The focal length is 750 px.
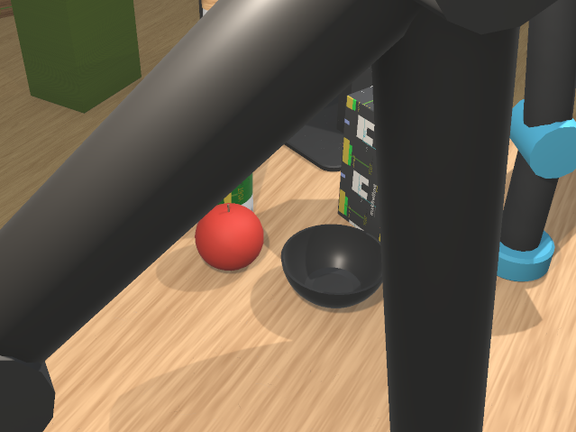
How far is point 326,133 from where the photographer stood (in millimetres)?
1129

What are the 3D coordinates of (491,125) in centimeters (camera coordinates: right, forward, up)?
(7.3, 27.1, 3.2)

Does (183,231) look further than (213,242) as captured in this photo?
No

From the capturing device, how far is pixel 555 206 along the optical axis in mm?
1012

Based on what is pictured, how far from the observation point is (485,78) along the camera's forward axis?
0.255m

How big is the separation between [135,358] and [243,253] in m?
0.168

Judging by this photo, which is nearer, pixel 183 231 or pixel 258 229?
pixel 183 231

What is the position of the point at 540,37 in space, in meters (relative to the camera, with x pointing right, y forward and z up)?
(0.242, 0.724, 0.171)

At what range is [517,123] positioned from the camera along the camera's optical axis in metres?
0.811

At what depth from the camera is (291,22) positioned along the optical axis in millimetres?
233

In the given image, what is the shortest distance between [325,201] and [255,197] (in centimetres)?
9.5

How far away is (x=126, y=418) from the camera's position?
72.2 cm

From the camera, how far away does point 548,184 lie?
82.3cm

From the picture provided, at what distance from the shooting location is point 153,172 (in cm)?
25.8

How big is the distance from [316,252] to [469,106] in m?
0.640

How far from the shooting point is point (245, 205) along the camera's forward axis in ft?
3.084

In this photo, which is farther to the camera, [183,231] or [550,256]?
[550,256]

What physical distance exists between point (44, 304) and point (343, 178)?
68.4 centimetres

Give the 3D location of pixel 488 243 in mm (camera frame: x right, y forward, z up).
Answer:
(83, 312, -12)

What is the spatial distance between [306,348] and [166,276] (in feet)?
0.647

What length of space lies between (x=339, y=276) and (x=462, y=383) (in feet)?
1.704
